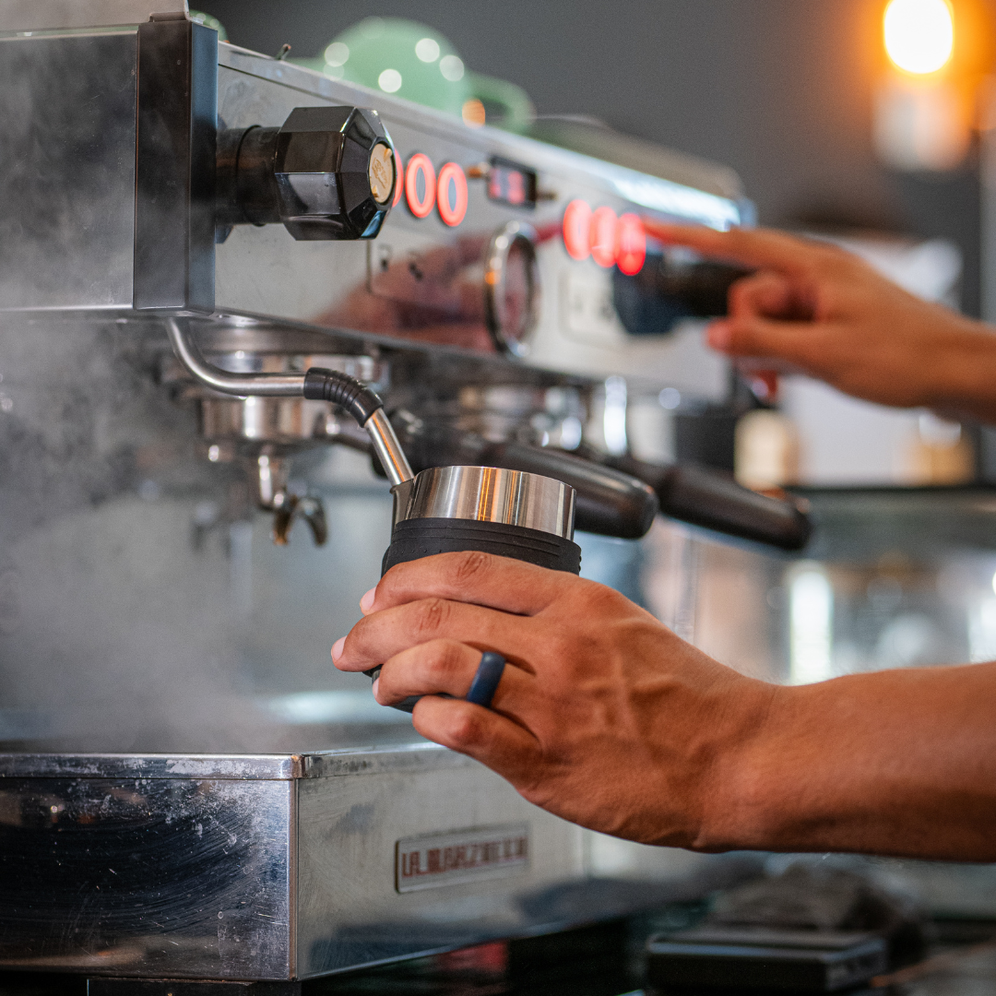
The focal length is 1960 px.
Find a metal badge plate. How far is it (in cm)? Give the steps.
Pixel: (460, 857)
Edges: (395, 869), (527, 845)
Size in pixels = sqrt((527 - 395)^2 + (869 - 845)^2) = 134 px
Physical size ≈ 6.9 cm
Depth = focal length * physical size / size in pixels = 1960 * 6.9 / 134 = 100.9 cm
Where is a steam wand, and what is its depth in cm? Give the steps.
Pixel: (301, 387)
Edges: (167, 334), (410, 468)
Size in pixels = sqrt((410 - 167)^2 + (468 - 334)^2) = 277 px
Physical size ≈ 12.6 cm
Depth = focal length * physical size / size in pixels = 1960 * 12.6 / 277 = 89.2 cm
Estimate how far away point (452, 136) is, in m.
1.043
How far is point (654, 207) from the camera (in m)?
1.236
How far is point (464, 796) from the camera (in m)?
1.015
